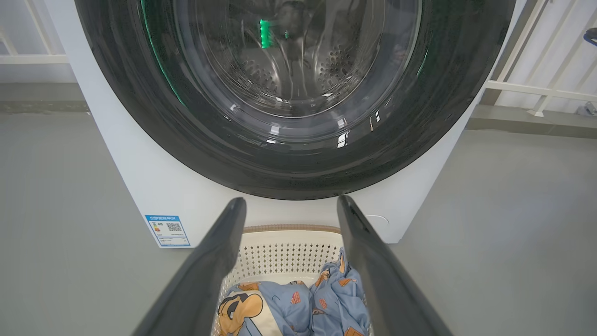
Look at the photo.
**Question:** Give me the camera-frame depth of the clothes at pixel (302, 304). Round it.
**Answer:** Around 16 in.

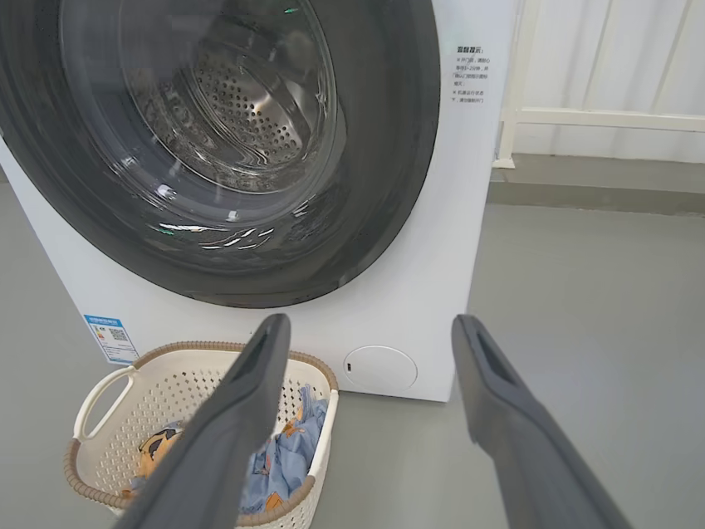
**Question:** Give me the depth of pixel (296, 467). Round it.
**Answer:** Around 17 in.

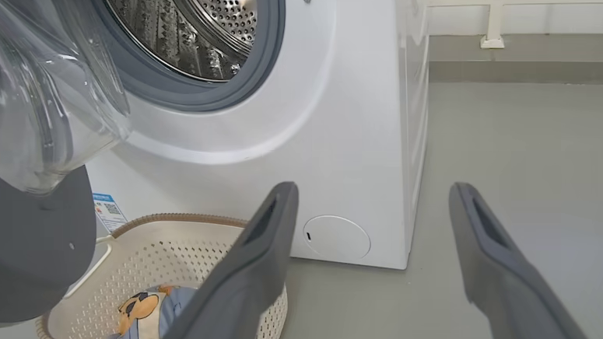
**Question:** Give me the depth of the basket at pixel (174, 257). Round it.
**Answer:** Around 26 in.

